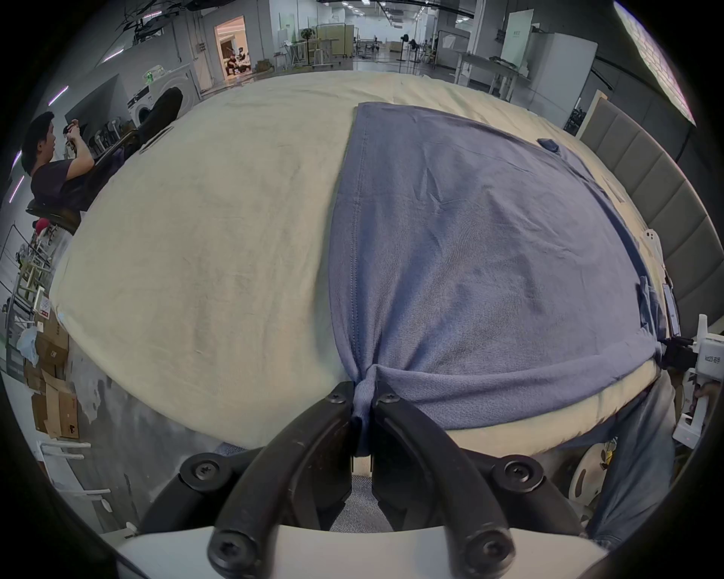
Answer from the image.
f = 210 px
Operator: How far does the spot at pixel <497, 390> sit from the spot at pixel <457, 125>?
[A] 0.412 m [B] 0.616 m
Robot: A
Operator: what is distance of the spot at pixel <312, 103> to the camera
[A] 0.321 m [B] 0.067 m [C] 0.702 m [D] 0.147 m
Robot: A
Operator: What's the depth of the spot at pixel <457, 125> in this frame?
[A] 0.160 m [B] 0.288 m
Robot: B
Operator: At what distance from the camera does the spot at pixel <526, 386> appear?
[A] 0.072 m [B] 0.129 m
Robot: B
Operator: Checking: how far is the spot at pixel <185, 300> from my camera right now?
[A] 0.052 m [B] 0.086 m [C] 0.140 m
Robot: C
